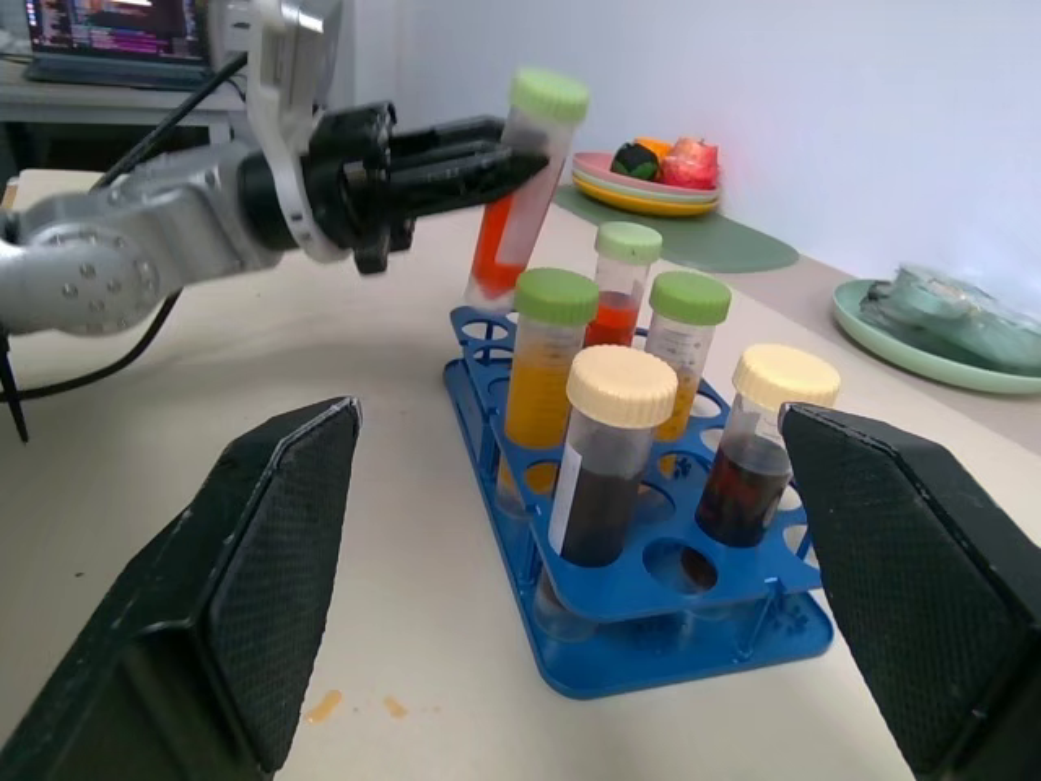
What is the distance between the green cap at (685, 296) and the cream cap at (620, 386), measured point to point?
9.3 centimeters.
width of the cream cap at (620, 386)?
3.2 centimeters.
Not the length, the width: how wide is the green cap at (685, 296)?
3.3 centimeters.
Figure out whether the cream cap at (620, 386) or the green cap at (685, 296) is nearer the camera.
The cream cap.
